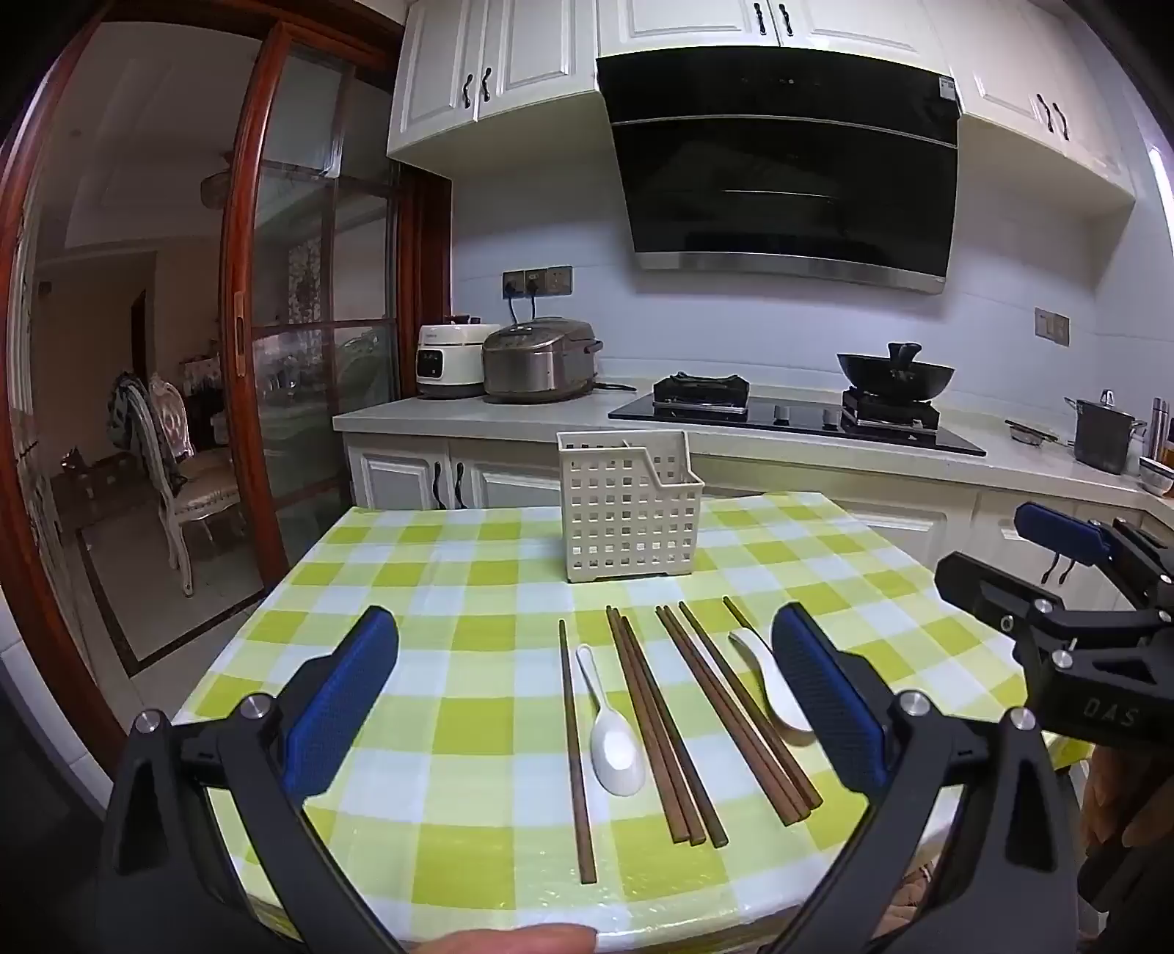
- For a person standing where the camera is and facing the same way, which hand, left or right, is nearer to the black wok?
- Right
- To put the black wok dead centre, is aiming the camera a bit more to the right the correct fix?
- Yes
